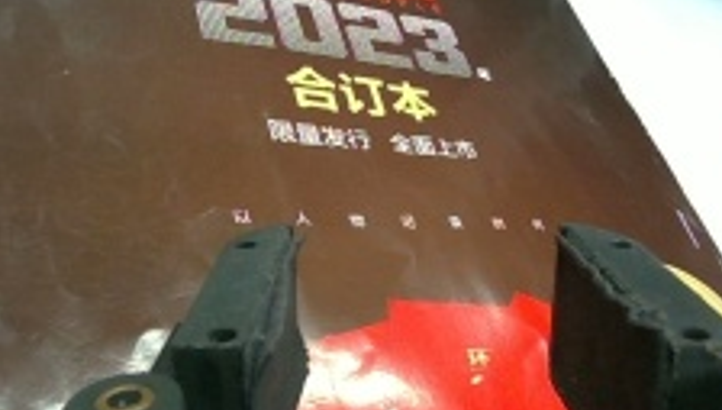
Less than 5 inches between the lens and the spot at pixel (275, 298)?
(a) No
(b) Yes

b

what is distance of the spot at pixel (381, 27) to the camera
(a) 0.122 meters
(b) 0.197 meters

b

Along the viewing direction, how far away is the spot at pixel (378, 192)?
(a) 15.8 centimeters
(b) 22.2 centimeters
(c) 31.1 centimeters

a

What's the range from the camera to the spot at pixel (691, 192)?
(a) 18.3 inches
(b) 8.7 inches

b

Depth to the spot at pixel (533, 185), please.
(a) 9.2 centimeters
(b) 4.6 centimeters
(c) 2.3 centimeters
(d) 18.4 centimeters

d

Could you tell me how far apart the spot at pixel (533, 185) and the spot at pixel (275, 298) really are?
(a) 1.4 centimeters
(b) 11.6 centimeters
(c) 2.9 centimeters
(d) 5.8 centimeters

b

